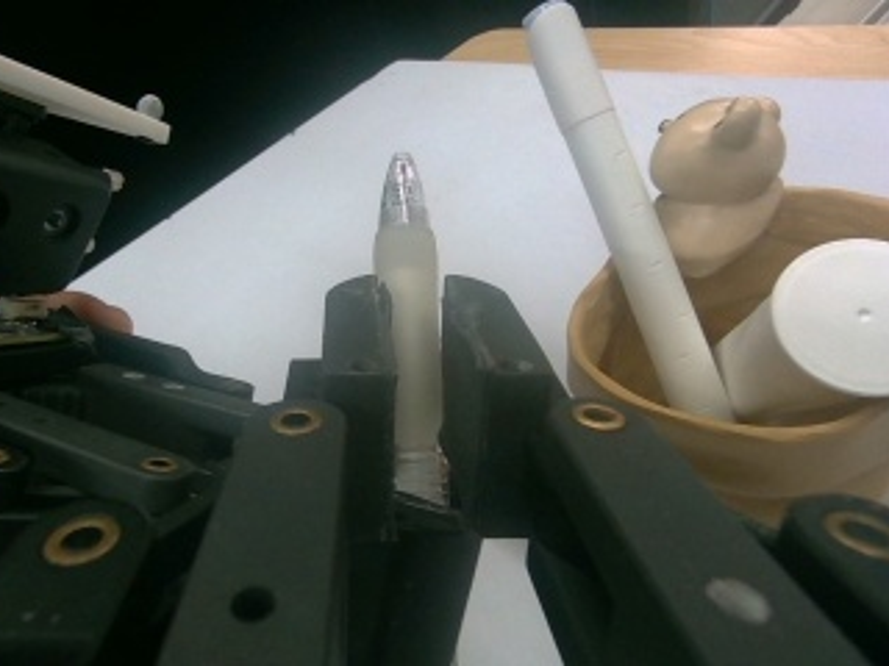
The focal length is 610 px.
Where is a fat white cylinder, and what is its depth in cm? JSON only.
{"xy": [859, 326], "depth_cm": 9.7}
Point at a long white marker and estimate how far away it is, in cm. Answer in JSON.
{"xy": [615, 209], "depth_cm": 13.6}
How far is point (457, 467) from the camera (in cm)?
8.6
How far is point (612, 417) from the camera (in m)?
0.072
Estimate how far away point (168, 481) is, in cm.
8.3
